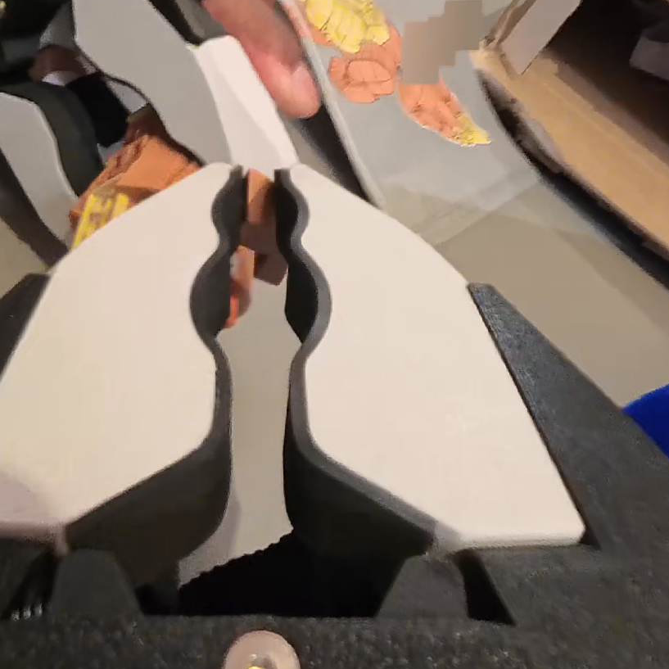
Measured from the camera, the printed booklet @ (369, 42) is 31.1 cm away.
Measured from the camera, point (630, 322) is 35.1 cm away.
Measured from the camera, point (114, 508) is 6.7 cm away.
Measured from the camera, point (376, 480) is 7.3 cm away.
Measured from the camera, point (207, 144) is 16.1 cm away.
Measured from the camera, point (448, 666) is 5.8 cm away.
